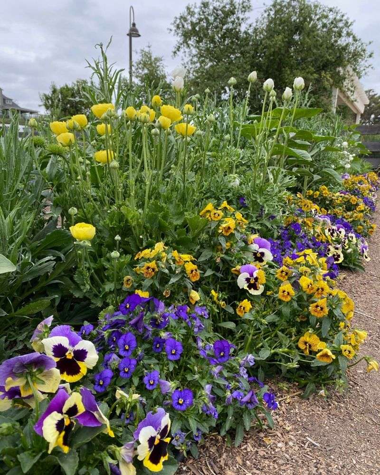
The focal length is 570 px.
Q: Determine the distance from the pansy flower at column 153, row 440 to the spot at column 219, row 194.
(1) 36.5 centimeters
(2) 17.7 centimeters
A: 1
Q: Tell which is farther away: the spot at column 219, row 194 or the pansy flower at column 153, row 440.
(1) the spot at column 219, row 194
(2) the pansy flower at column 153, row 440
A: 1
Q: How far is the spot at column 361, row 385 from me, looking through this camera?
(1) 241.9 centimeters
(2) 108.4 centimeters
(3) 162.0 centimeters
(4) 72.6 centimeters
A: 4
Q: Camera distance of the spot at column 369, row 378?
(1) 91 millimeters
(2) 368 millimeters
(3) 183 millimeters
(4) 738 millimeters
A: 4
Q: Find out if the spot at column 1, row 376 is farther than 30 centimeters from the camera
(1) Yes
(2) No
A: 1
